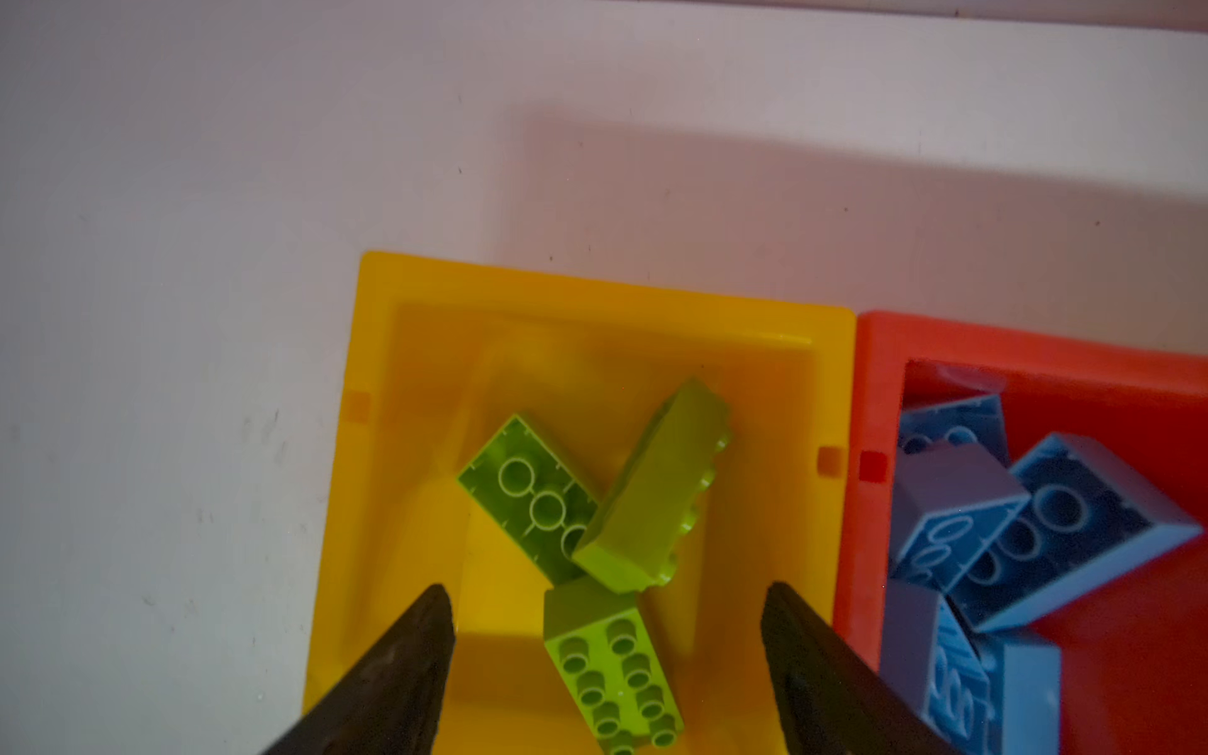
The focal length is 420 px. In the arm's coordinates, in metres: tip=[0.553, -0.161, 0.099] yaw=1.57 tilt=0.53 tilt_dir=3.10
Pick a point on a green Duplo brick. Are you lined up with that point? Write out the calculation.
Green Duplo brick: pixel (522, 480)
Spot straight below the gripper: (601, 566)
Gap right in the picture ≈ -0.027 m
Gap up in the picture ≈ 0.017 m
Picture right, in the arm's axes = (cos(yaw), sin(yaw)) = (cos(1.57), sin(1.57)) = (0.001, 1.000)
Picture up, in the arm's axes = (-sin(yaw), cos(yaw)) = (-1.000, 0.001)
Move = gap right * picture right + gap up * picture up = -0.027 * (0.001, 1.000) + 0.017 * (-1.000, 0.001) = (-0.017, -0.027) m
New position = tip + move = (0.553, -0.161) + (-0.017, -0.027) = (0.536, -0.188) m
Length of the move = sqrt((-0.017)^2 + (-0.027)^2) = 0.032 m
Lined up (within 0.02 m)? 0.032 >= 0.02, so no
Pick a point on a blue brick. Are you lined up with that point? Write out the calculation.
Blue brick: pixel (1101, 523)
Spot straight below the gripper: (601, 566)
Gap right in the picture ≈ 0.146 m
Gap up in the picture ≈ 0.010 m
Picture right, in the arm's axes = (cos(yaw), sin(yaw)) = (cos(1.57), sin(1.57)) = (0.001, 1.000)
Picture up, in the arm's axes = (-sin(yaw), cos(yaw)) = (-1.000, 0.001)
Move = gap right * picture right + gap up * picture up = 0.146 * (0.001, 1.000) + 0.010 * (-1.000, 0.001) = (-0.010, 0.146) m
New position = tip + move = (0.553, -0.161) + (-0.010, 0.146) = (0.543, -0.015) m
Length of the move = sqrt((-0.010)^2 + 0.146^2) = 0.146 m
Lined up (within 0.02 m)? 0.146 >= 0.02, so no
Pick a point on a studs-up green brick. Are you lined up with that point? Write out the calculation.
Studs-up green brick: pixel (598, 640)
Spot straight below the gripper: (601, 566)
Gap right in the picture ≈ 0.000 m
Gap up in the picture ≈ -0.027 m
Picture right, in the arm's axes = (cos(yaw), sin(yaw)) = (cos(1.57), sin(1.57)) = (0.001, 1.000)
Picture up, in the arm's axes = (-sin(yaw), cos(yaw)) = (-1.000, 0.001)
Move = gap right * picture right + gap up * picture up = 0.000 * (0.001, 1.000) + (-0.027) * (-1.000, 0.001) = (0.027, 0.000) m
New position = tip + move = (0.553, -0.161) + (0.027, 0.000) = (0.580, -0.161) m
Length of the move = sqrt(0.027^2 + 0.000^2) = 0.027 m
Lined up (within 0.02 m)? 0.027 >= 0.02, so no
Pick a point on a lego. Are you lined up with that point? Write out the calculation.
Lego: pixel (1021, 659)
Spot straight below the gripper: (601, 566)
Gap right in the picture ≈ 0.144 m
Gap up in the picture ≈ -0.038 m
Picture right, in the arm's axes = (cos(yaw), sin(yaw)) = (cos(1.57), sin(1.57)) = (0.001, 1.000)
Picture up, in the arm's axes = (-sin(yaw), cos(yaw)) = (-1.000, 0.001)
Move = gap right * picture right + gap up * picture up = 0.144 * (0.001, 1.000) + (-0.038) * (-1.000, 0.001) = (0.038, 0.144) m
New position = tip + move = (0.553, -0.161) + (0.038, 0.144) = (0.591, -0.017) m
Length of the move = sqrt(0.038^2 + 0.144^2) = 0.149 m
Lined up (within 0.02 m)? 0.149 >= 0.02, so no
